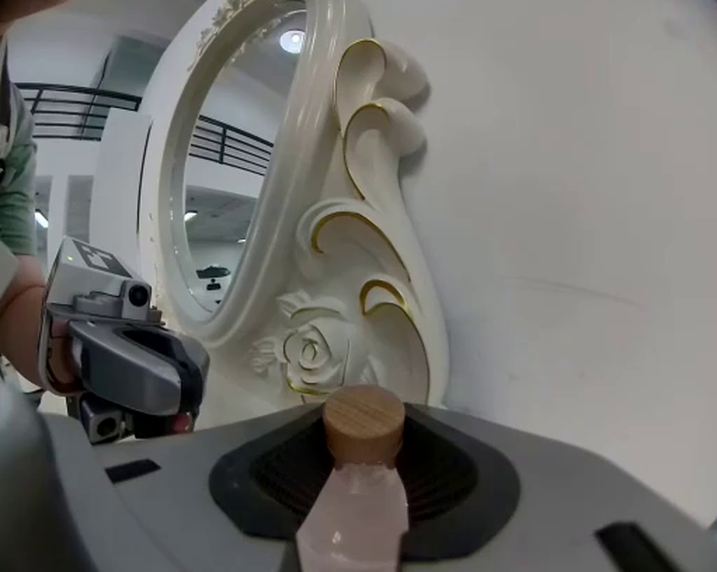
- Find the distance between the point at (431,276) and the camera. Measure in centimetres. Roughly is fine.
- The photo places the point at (431,276) at a depth of 11 centimetres.
- How far is it from the round wooden cap seen at (365,425) over to the point at (397,226)? Measure in centimetres. Roughly is fine.
- The distance of the round wooden cap seen at (365,425) from the point at (397,226) is about 10 centimetres.
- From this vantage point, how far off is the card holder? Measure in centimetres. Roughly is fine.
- I can't tell, because I don't see any card holder.
- I want to know how far the point at (291,230) is from the camera. Measure in centimetres. Roughly is fine.
- The distance from the camera to the point at (291,230) is 16 centimetres.
- Give the pixel coordinates of the carved rose.
- (310,355)
